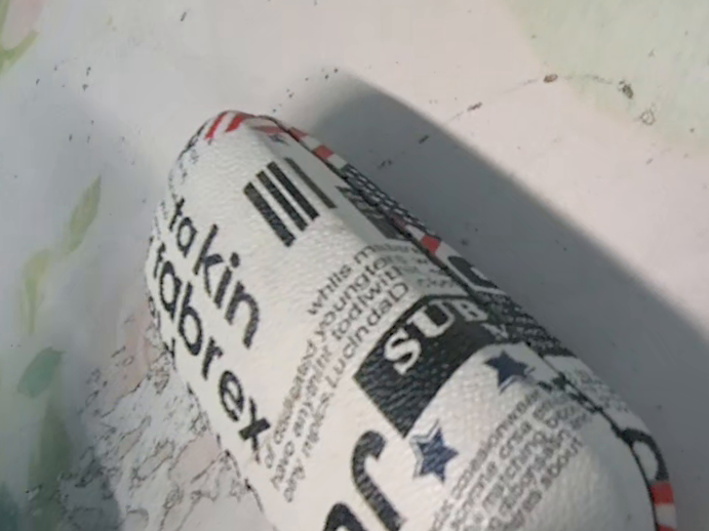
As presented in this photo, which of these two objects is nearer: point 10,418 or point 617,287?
point 617,287

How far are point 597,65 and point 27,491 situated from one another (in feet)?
0.786

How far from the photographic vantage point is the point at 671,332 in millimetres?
129

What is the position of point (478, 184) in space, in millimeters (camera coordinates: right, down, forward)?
(32, -19, 173)

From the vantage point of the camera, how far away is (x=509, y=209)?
0.540 ft

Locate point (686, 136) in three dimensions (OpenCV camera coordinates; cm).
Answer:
(7.0, -2.6, 13.4)

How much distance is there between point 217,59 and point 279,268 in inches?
5.27

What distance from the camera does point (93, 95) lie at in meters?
0.323

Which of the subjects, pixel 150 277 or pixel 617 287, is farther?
pixel 150 277

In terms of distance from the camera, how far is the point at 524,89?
168 millimetres

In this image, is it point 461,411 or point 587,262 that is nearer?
point 461,411

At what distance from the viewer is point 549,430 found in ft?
0.354

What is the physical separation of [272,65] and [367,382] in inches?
5.57

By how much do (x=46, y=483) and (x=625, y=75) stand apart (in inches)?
9.20

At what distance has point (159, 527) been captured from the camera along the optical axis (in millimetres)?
232

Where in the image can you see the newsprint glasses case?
(426, 423)

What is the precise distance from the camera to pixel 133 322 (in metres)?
0.267

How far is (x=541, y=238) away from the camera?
0.156 meters
